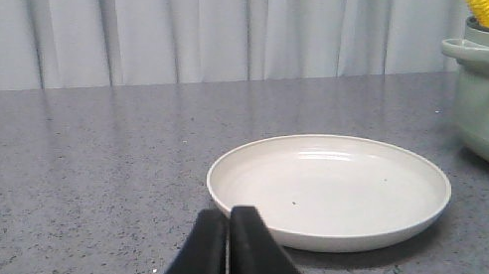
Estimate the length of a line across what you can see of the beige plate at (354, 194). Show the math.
True span ≈ 18.8 cm
Opposite edges: (206, 186), (449, 200)
Span in pixels = √((449 − 206)² + (200 − 186)²) = 243 px
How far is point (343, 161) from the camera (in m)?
0.48
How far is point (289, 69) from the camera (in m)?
0.88
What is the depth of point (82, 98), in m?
0.81
